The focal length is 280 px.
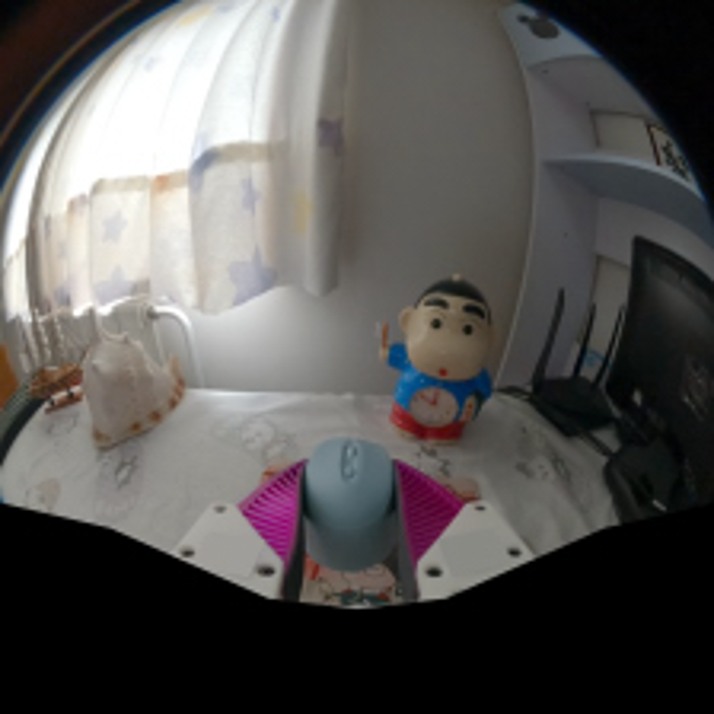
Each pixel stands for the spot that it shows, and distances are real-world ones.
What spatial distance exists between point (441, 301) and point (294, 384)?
0.515 meters

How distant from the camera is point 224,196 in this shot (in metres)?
0.386

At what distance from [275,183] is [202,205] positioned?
16.4 cm

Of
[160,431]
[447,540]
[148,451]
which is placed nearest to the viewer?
[447,540]

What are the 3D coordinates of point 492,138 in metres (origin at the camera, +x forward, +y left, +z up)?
(0.432, -0.314, 0.505)

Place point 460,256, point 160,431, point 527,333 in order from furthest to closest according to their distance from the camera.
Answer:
point 527,333 → point 460,256 → point 160,431

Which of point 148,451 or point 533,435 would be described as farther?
point 533,435

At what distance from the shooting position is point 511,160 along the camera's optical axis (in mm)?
455

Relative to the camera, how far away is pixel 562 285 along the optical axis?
0.571 meters

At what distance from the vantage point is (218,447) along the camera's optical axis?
1.082ft

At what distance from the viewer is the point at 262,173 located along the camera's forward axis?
17.56 inches

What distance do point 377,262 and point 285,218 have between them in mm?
223

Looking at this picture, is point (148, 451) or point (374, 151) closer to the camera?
point (148, 451)

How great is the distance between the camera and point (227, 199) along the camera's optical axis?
0.392m

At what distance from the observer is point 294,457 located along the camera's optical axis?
13.14 inches

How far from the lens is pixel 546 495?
0.894 feet

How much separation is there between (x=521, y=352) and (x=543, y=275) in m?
0.218

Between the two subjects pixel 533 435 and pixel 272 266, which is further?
pixel 272 266

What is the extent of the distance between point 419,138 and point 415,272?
0.319 metres

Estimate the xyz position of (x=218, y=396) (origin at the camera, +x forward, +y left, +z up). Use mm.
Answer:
(425, 234, -69)

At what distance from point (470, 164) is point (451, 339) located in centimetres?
47.8

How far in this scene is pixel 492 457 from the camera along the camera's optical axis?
1.130ft

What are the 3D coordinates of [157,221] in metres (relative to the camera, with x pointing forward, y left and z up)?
(0.408, 0.412, 0.277)
